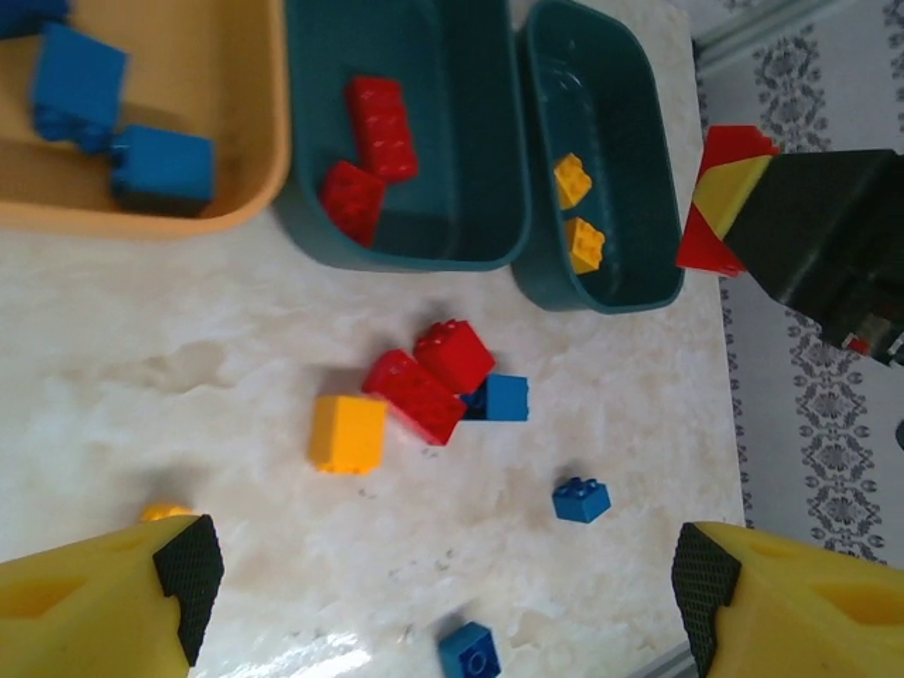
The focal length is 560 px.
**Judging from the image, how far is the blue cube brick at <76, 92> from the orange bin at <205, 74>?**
8.4 centimeters

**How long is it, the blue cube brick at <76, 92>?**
around 4.5 centimeters

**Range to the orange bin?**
Around 30.9 centimeters.

